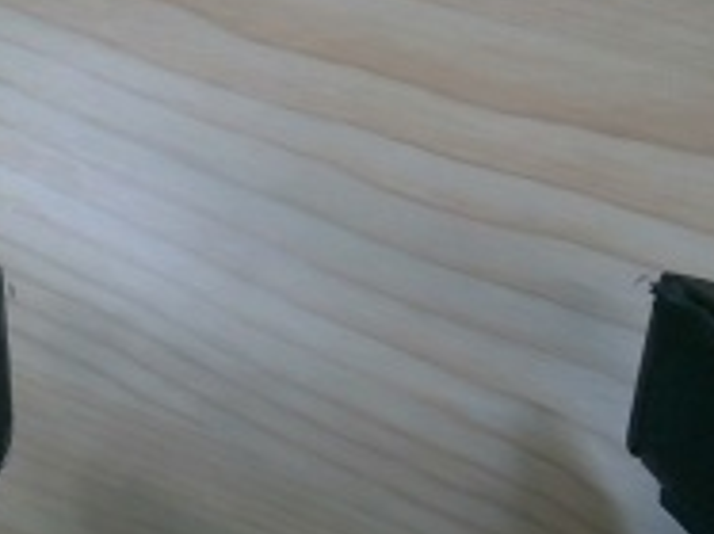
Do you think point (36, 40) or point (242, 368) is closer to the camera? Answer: Point (242, 368)
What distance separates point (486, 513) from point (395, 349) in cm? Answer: 2.6 cm
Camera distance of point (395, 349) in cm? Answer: 12.2 cm
